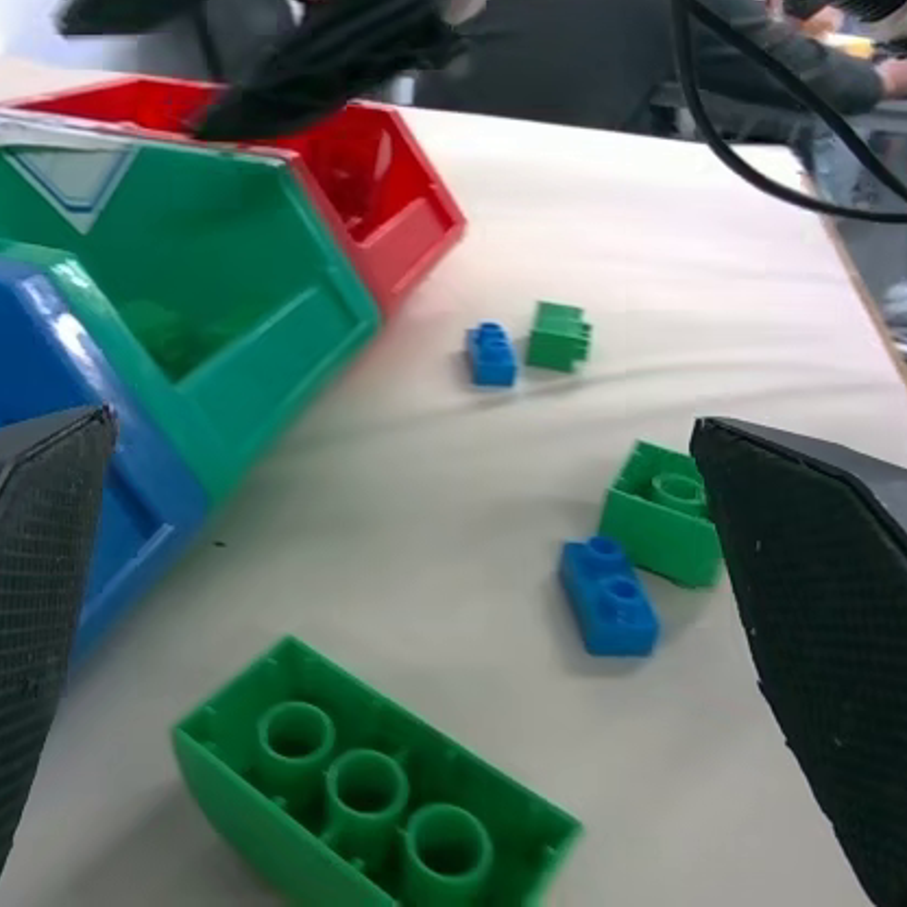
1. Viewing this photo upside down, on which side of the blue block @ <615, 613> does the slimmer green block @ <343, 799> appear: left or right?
right
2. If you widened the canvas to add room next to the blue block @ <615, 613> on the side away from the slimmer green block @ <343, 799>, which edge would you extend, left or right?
right
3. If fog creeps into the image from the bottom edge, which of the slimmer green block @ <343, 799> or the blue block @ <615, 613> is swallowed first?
the slimmer green block
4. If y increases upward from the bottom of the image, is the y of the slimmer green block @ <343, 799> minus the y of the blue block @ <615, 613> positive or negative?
negative
